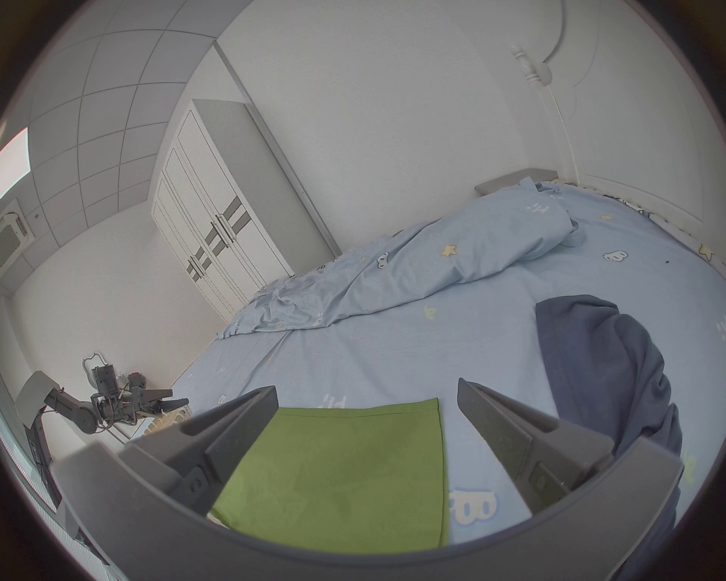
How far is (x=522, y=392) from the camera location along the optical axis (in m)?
0.156

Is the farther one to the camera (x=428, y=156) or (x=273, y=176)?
(x=273, y=176)

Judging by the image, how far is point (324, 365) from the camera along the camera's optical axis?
1.209 ft

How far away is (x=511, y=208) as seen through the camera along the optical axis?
36.0 cm

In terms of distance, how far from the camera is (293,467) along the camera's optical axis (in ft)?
0.636

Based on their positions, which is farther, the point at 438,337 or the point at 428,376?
the point at 438,337

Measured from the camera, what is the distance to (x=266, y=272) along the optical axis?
1.346 meters

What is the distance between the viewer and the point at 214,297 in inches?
73.14

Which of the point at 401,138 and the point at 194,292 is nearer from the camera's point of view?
the point at 401,138

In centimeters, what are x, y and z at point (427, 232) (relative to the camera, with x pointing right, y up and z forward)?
(17.5, 15.8, 50.2)

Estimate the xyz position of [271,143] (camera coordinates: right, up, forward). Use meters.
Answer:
(-0.726, 1.168, 1.245)

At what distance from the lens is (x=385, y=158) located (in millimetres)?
1147

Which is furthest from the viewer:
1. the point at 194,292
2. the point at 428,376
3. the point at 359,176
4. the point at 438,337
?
the point at 194,292

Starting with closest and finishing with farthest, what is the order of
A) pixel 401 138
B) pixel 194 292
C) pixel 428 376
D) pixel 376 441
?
pixel 376 441 < pixel 428 376 < pixel 401 138 < pixel 194 292

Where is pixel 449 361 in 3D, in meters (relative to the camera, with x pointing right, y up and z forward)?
(0.117, -0.095, 0.242)

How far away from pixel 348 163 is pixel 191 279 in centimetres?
215.5

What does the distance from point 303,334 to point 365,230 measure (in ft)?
3.758

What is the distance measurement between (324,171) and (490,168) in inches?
45.09

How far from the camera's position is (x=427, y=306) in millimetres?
369

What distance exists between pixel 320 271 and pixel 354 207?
740mm

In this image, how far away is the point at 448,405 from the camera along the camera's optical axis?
7.60 inches

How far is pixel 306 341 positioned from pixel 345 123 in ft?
4.582

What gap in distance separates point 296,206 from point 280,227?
0.975ft
